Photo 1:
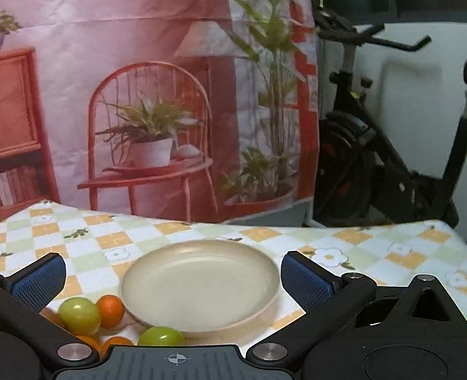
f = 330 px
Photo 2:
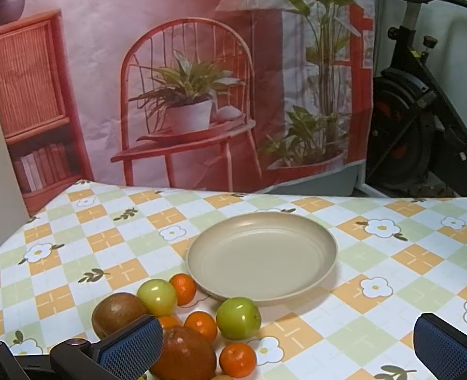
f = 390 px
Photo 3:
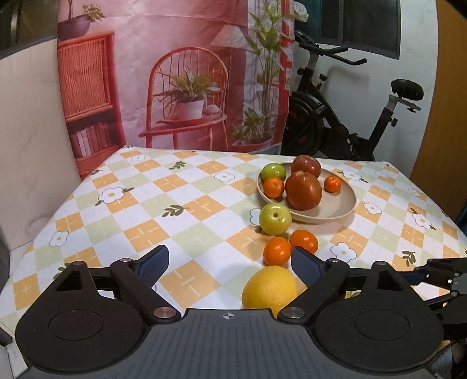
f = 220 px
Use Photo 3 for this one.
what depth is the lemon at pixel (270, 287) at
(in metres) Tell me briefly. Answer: Depth: 0.186 m.
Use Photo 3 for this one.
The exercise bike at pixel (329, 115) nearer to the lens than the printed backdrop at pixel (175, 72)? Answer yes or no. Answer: No.
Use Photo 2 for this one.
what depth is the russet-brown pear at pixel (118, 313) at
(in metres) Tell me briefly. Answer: Around 0.367 m.
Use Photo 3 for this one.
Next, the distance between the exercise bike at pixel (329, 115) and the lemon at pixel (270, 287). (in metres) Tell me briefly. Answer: Just about 1.326 m.
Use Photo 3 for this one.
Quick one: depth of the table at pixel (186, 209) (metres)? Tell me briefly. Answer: The depth is 0.364 m.
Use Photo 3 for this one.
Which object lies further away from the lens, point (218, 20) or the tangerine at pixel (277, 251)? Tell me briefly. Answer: Farther: point (218, 20)
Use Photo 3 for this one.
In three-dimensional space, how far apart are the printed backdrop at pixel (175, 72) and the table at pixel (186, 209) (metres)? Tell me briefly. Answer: Roughly 0.679 m in a straight line.
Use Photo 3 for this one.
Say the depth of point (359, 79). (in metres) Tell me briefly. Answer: Maybe 1.146 m.
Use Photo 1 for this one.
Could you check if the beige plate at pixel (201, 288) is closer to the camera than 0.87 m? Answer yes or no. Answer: Yes.
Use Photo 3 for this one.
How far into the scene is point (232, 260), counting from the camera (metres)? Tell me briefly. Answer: It's 0.279 m away.
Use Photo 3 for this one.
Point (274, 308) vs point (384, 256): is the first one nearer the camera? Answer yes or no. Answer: Yes.
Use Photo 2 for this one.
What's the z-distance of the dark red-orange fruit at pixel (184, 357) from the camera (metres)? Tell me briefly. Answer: Depth: 0.330 m.
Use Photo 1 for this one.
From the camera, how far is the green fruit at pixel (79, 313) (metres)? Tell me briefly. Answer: It's 0.288 m away.
